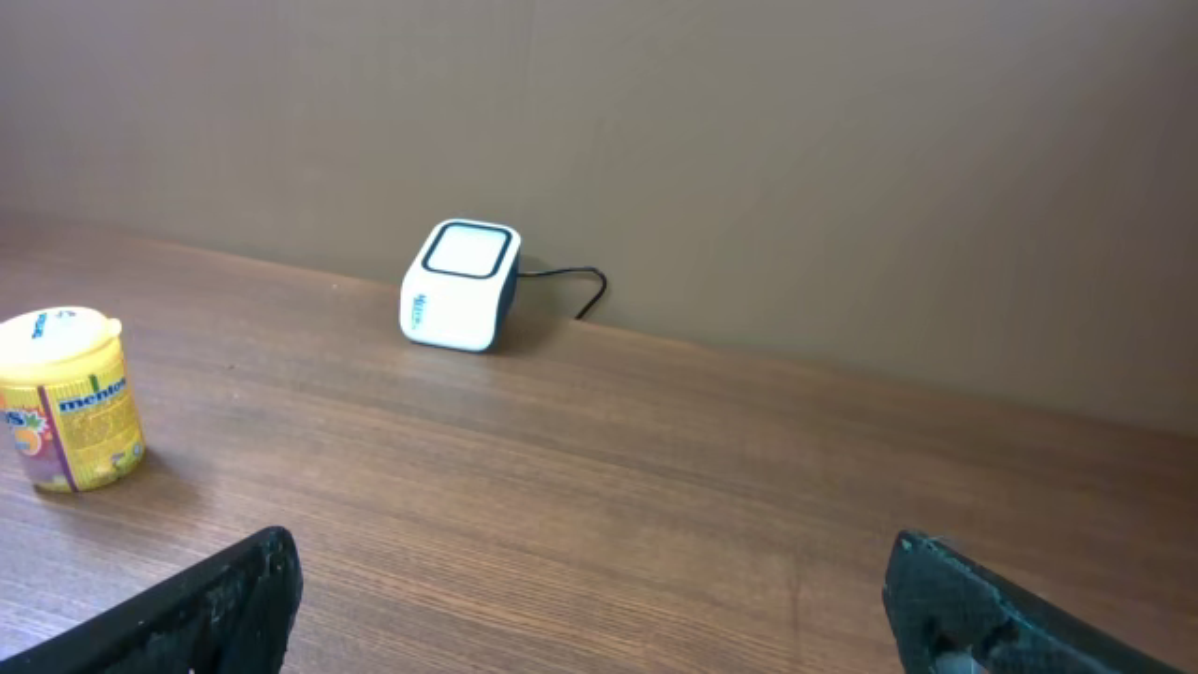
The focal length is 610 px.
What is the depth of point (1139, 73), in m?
0.484
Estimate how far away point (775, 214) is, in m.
0.584
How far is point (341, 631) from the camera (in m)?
0.286
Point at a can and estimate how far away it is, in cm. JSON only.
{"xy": [72, 420], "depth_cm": 32.3}
